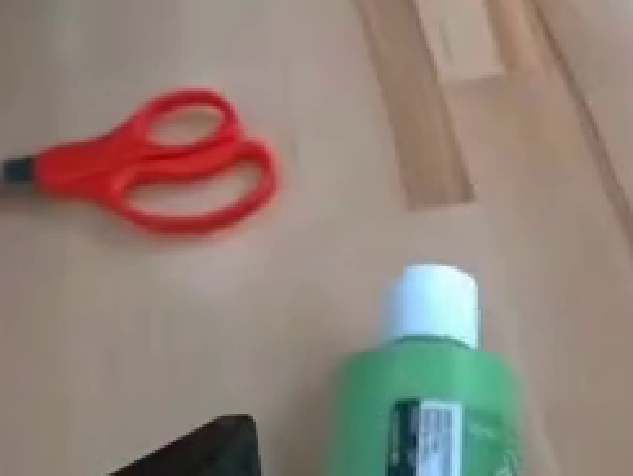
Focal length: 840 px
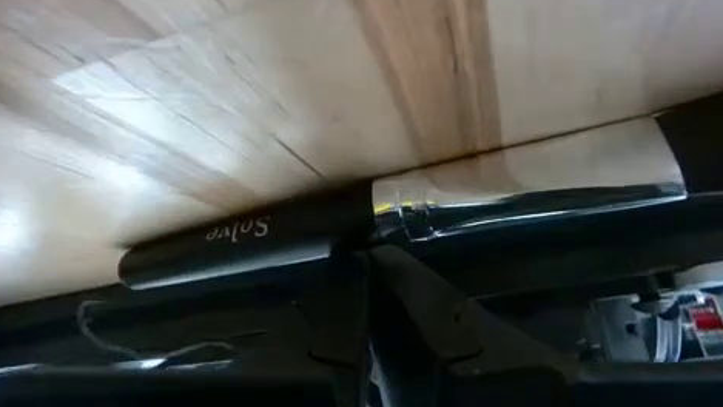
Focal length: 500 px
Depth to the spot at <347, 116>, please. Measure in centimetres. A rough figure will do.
7

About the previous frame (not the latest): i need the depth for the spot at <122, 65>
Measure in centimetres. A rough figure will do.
34

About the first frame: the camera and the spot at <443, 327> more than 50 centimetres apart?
no

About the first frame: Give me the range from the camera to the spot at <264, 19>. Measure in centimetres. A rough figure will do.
34

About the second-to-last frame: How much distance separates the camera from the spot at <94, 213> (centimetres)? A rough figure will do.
30

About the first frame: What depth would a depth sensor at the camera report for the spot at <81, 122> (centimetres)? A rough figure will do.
32

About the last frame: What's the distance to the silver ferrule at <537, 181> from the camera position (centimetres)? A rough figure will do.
9

